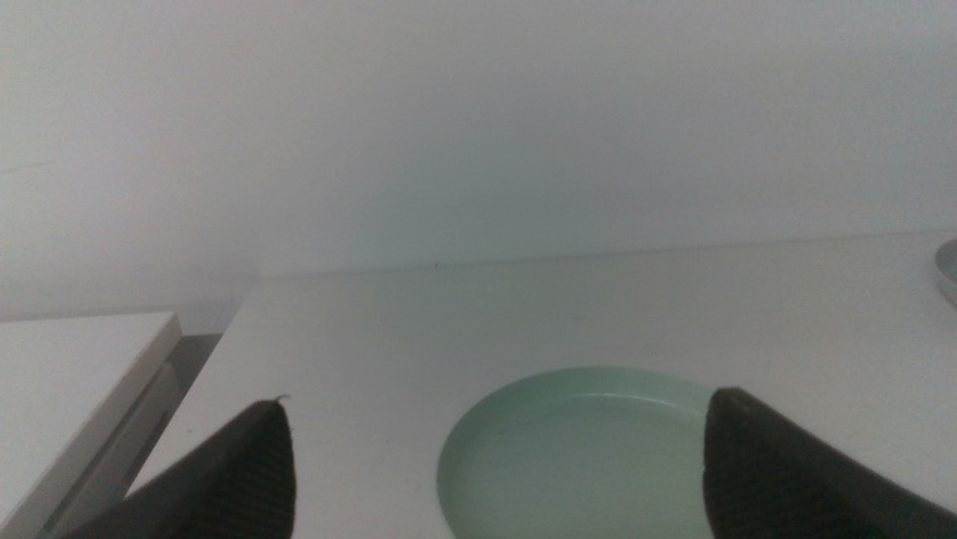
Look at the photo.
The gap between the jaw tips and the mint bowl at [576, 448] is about 29.9 centimetres.
